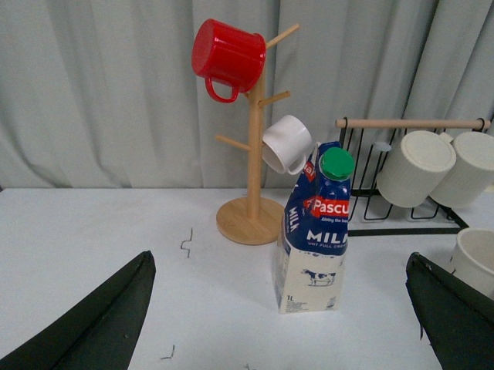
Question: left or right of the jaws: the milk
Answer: Right

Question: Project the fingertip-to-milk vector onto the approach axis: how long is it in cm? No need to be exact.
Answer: 16 centimeters

